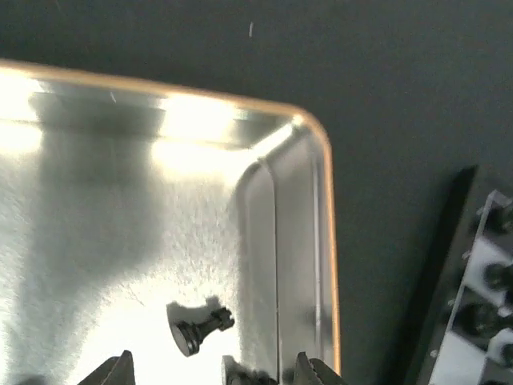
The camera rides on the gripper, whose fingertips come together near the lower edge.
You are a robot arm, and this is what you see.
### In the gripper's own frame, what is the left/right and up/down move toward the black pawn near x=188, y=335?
left: 1.3 cm, down: 4.1 cm

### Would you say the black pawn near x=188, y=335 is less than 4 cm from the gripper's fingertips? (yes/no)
no

